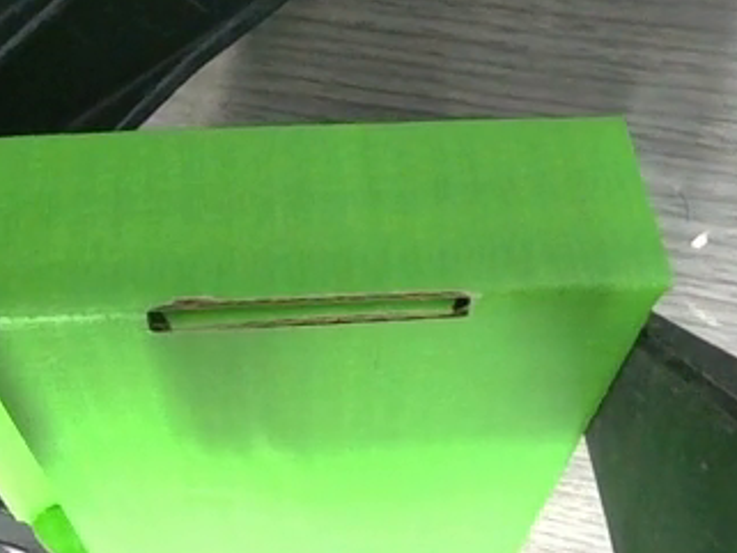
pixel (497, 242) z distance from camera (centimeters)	11
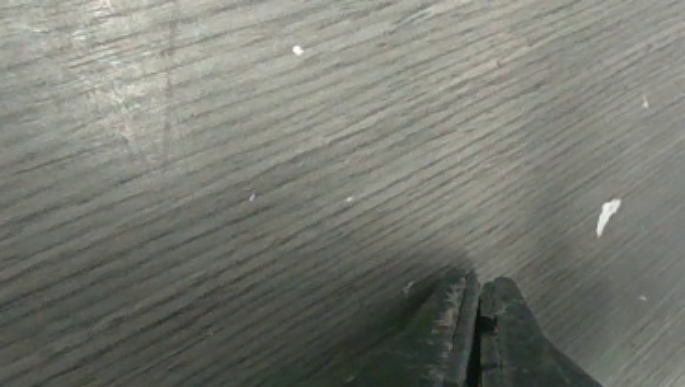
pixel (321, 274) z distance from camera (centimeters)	12
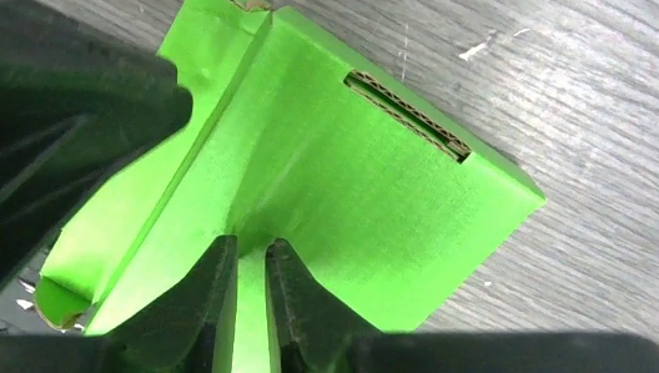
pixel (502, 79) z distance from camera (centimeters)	15
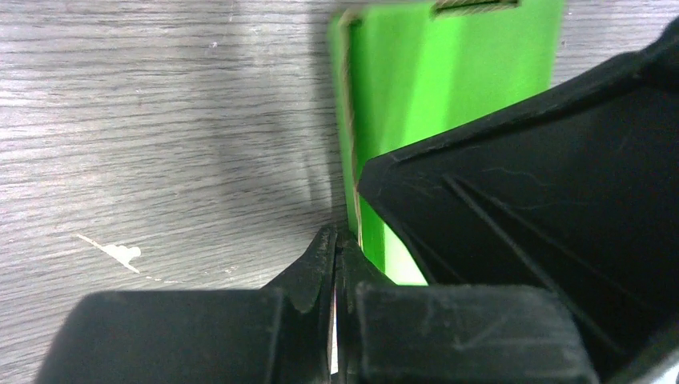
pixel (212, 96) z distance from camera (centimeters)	11
